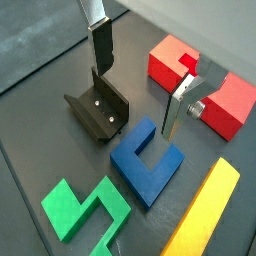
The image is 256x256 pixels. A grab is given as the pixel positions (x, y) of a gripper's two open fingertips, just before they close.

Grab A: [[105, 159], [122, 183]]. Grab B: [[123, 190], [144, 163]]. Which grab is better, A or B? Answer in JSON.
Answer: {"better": "B", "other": "finger_hits_object"}

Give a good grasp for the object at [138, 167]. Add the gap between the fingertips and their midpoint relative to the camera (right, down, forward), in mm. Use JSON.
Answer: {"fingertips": [[147, 163], [174, 193]], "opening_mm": 65, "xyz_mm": [66, 71, 294]}

